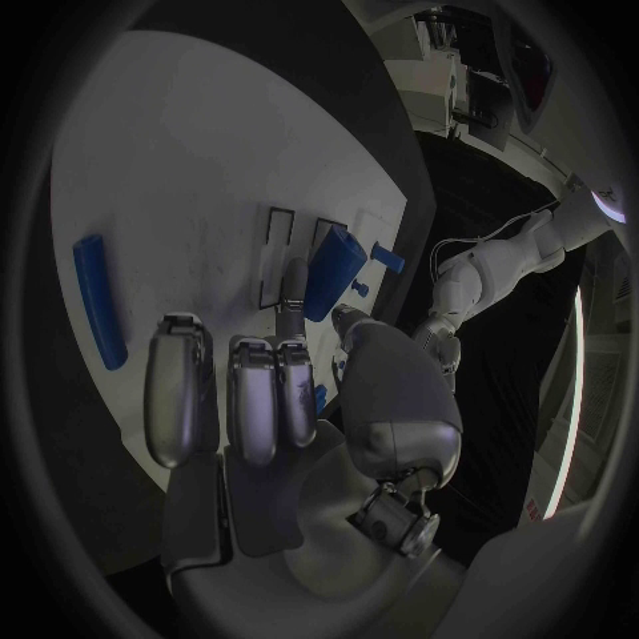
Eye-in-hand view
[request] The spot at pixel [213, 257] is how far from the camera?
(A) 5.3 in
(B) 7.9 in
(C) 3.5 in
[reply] C
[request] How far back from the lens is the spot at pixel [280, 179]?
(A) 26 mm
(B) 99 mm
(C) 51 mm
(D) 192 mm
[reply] B
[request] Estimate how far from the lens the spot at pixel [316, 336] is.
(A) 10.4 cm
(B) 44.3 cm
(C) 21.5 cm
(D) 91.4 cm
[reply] C
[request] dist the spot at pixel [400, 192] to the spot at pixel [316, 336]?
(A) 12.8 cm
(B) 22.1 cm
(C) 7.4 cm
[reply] B
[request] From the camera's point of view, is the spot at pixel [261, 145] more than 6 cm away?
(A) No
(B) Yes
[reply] B
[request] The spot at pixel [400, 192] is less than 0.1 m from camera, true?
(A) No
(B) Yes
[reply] A
